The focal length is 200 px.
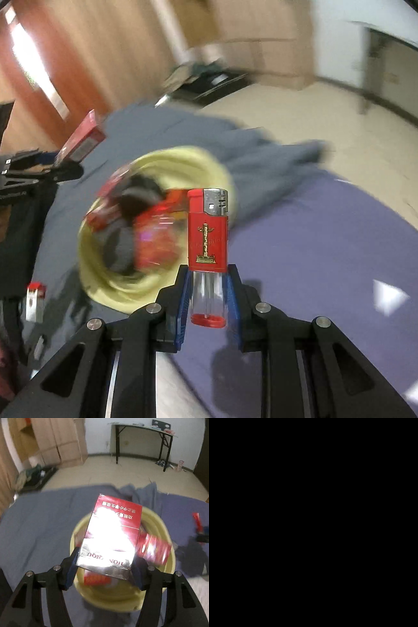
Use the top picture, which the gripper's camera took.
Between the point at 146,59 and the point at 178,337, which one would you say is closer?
the point at 178,337

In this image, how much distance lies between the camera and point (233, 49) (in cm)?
141.7

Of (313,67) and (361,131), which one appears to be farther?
(313,67)

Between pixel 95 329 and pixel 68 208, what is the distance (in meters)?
0.551

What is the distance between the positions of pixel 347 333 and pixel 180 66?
2.346 m

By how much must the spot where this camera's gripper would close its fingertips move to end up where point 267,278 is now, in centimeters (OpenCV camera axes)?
(7.8, 4.8, 12.0)

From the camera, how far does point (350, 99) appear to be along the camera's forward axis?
116.3 centimetres

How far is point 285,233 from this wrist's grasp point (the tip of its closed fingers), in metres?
0.184

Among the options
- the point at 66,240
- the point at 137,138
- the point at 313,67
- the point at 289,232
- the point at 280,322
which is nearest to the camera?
the point at 280,322

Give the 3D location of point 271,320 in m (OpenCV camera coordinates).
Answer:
(0.025, 0.044, 0.067)

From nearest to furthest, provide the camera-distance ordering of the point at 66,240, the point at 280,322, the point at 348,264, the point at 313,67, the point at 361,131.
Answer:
the point at 280,322, the point at 348,264, the point at 66,240, the point at 361,131, the point at 313,67

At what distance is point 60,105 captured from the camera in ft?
4.043

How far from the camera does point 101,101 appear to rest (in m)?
1.488

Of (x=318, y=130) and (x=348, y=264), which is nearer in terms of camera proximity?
(x=348, y=264)

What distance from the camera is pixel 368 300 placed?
0.176m

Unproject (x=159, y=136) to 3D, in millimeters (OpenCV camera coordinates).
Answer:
(-132, -195, 498)

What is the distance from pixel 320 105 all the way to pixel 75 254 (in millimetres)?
1670

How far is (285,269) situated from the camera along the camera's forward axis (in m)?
0.245

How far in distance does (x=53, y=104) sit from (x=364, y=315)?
2143mm

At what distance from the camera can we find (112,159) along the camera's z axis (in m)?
0.509

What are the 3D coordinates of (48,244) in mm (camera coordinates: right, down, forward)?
(-468, 97, 438)

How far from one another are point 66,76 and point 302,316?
6.826 feet

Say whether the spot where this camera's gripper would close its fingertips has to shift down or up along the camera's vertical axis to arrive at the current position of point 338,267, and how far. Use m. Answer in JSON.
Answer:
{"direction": "down", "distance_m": 0.032}

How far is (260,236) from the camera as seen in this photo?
0.285 m

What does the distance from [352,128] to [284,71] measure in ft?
2.416

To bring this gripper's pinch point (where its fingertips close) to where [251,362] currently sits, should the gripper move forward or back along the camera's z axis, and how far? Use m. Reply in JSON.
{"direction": "forward", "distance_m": 0.067}

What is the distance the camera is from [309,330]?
0.207ft
